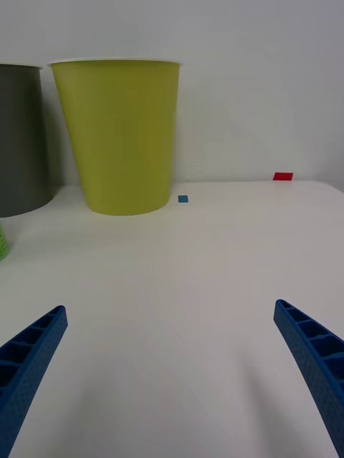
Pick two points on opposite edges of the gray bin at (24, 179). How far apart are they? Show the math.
Actual size ≈ 22.8 cm
Edges: (26, 66), (26, 211)
Apparent size = 211 − 66 = 145 px
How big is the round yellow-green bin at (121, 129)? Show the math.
Actual size ≈ 22.6 cm
Edges: (115, 60), (115, 215)
Apparent size = 215 − 60 = 155 px
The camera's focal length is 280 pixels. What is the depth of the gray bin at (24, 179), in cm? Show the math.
Depth = focal length × actual size / apparent size = 280 × 22.8 / 145 = 44.0 cm
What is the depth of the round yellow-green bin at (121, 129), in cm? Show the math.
Depth = focal length × actual size / apparent size = 280 × 22.6 / 155 = 40.8 cm
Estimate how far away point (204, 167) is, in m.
0.632
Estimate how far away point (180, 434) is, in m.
0.176
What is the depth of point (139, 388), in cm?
20.3
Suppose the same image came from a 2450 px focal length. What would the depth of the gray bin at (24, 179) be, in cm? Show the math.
Depth = focal length × actual size / apparent size = 2450 × 22.8 / 145 = 385.2 cm
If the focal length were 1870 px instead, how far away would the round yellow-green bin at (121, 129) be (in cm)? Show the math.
Depth = focal length × actual size / apparent size = 1870 × 22.6 / 155 = 272.7 cm
